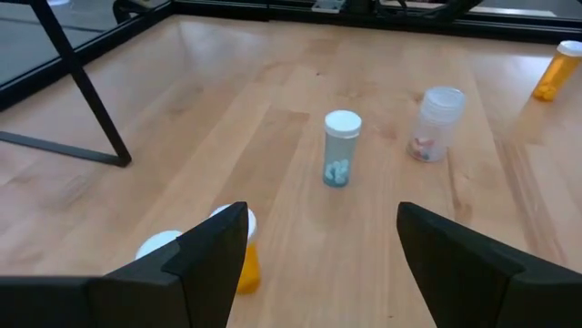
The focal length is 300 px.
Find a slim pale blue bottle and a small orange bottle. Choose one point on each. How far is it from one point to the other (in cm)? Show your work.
Slim pale blue bottle: pixel (342, 119), depth ≈ 21.5 cm
Small orange bottle: pixel (566, 59), depth ≈ 30.7 cm
Offset across the image ≈ 26.4 cm
Depth offset = 30.7 - 21.5 = 9.2 cm
Total distance = sqrt(offset across the image^2 + depth offset^2) = sqrt(26.4^2 + 9.2^2) = 28.0 cm
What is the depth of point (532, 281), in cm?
5.4
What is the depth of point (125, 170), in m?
0.266
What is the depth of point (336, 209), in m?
0.233
